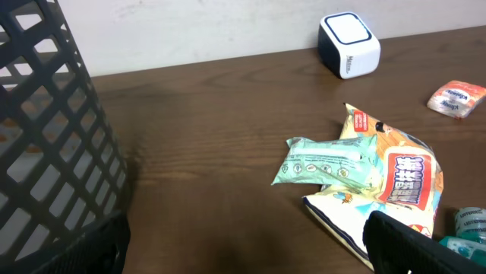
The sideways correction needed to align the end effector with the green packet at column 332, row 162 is 102 mm to the right.
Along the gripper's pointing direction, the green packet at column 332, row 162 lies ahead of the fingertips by 172 mm.
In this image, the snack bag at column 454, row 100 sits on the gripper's right.
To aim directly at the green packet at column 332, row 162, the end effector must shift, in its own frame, down.
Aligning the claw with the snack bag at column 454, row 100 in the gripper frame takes 318 mm to the right and 40 mm down.
